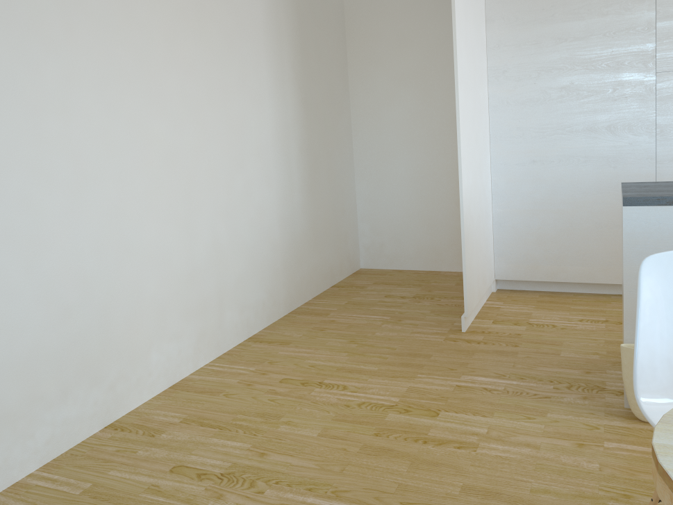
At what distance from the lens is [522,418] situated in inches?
109

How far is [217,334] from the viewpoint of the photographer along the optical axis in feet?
12.4

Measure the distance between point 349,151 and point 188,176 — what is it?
2.35m

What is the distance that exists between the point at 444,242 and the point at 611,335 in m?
2.00

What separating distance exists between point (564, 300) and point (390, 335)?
54.8 inches

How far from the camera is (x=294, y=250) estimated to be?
4645mm

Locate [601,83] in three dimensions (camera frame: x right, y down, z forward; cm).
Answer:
(182, -116, 416)

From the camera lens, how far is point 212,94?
3645 millimetres

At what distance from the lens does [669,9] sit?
3.91 meters

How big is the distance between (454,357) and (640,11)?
2.60 metres

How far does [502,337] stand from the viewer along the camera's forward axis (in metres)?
3.80

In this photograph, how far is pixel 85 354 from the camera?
2835mm

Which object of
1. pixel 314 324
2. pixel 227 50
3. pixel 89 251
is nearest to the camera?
pixel 89 251

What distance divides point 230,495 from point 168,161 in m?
1.77

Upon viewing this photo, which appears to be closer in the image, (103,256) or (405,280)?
(103,256)

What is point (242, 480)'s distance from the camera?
2.44m

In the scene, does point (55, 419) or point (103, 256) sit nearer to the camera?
point (55, 419)

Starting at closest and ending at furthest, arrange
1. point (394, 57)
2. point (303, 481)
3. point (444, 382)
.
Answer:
point (303, 481) → point (444, 382) → point (394, 57)

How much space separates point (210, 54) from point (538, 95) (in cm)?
233

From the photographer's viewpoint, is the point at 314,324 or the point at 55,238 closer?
the point at 55,238

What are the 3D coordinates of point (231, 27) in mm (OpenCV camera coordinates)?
(-666, -1427, 3808)

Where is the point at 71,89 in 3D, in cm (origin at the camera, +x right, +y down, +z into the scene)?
(-118, -73, 269)

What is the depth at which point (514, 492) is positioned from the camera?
88.8 inches
